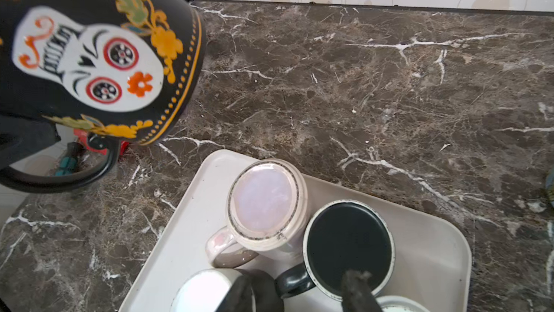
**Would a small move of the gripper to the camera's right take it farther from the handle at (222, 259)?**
Yes.

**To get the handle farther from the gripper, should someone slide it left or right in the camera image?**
Left.

